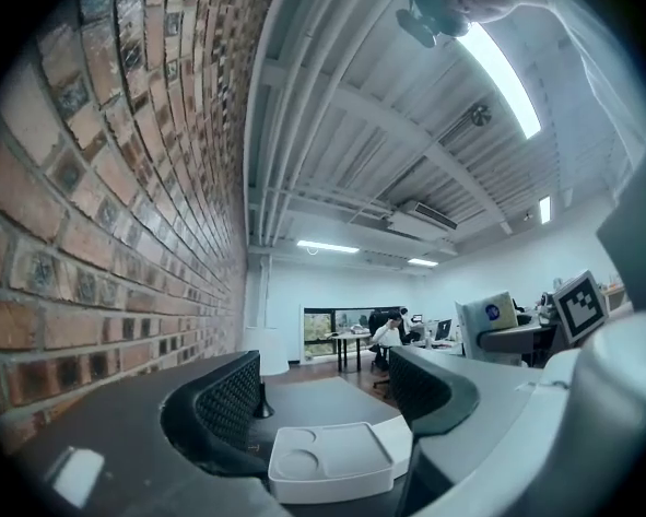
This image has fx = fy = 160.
### Find the distance between the spot at pixel (412, 166) and the camera. No need to be exact.
Around 1.8 m.

### quick check: the spot at pixel (283, 258) or the spot at pixel (372, 279) closer to cam?
Looks like the spot at pixel (283, 258).

### Ranking the spot at pixel (321, 209) and the spot at pixel (371, 362) by distance from the camera, which comes out farther?
The spot at pixel (371, 362) is further.

### what is distance of the spot at pixel (297, 350) to the camera
No need to be exact.
Maybe 3.4 m.

### Give me the range from the camera to the spot at pixel (367, 342). No need to be exact.
Close to 3.9 m.

### I need the actual distance from the spot at pixel (321, 209) to the spot at pixel (372, 279), not the on-screen one. No need to be exact.
Close to 2.8 m.

### So how far is the spot at pixel (371, 362) from the spot at pixel (297, 350)? No need to be exact.
It comes to 1.7 m.

